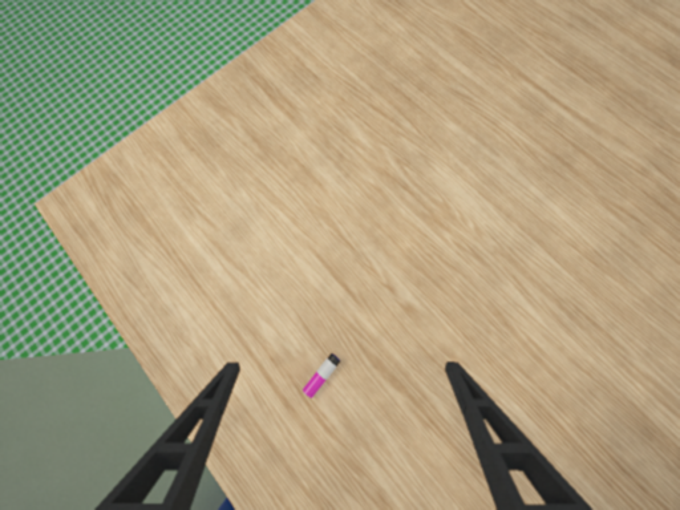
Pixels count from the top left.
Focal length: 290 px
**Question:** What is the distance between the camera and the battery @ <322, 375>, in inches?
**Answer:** 12.6 inches

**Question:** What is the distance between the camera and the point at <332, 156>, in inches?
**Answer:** 15.7 inches

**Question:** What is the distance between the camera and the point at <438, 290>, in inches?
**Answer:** 13.7 inches

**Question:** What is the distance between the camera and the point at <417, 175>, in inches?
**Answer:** 15.2 inches

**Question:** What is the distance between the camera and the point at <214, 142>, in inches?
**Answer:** 16.2 inches

